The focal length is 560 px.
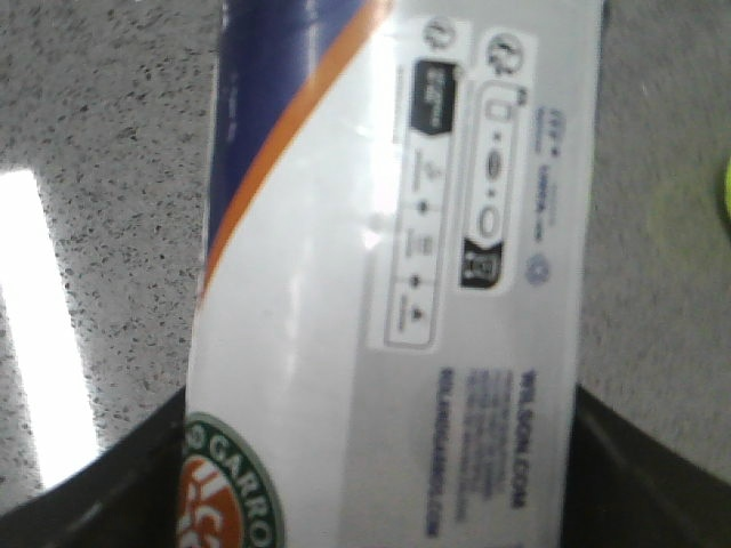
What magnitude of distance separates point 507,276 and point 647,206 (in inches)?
11.54

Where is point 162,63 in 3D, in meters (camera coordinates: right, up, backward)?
(-0.096, 0.095, -0.274)

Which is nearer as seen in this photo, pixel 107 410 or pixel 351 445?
pixel 351 445

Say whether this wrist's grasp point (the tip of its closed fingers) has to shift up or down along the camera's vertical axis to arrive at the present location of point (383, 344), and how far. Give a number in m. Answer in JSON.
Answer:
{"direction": "up", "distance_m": 0.021}

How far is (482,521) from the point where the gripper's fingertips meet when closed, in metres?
0.040

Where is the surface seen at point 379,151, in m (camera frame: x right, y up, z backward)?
(0.002, 0.015, -0.076)

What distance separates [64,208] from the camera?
25.0 cm

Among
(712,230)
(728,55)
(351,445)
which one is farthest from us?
(728,55)

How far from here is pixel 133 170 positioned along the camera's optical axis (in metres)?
0.260

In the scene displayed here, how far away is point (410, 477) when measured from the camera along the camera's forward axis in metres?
0.077

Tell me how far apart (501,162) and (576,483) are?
5.4 centimetres

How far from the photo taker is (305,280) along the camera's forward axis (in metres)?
0.076

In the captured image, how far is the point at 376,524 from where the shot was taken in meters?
0.076

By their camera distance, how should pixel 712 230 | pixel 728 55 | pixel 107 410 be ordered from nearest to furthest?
pixel 107 410 < pixel 712 230 < pixel 728 55

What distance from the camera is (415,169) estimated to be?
77 millimetres

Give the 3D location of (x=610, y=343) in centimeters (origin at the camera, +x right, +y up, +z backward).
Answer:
(13.5, -4.5, -30.9)

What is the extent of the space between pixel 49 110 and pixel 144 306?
9.9cm

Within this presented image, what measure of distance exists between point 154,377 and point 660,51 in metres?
0.352

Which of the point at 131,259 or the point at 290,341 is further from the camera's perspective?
the point at 131,259

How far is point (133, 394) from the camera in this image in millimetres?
242

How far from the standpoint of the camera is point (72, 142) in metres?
0.256

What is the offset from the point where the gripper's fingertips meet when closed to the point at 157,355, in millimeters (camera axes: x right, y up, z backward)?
(-93, -10, -131)

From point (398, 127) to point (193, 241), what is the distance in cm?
20.3

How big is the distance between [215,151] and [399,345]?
0.040 m

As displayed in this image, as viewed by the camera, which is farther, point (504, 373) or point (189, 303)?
point (189, 303)

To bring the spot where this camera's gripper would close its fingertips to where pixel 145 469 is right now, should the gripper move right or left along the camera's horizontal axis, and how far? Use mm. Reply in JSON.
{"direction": "left", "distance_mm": 34}

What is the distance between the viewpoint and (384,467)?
0.076 m
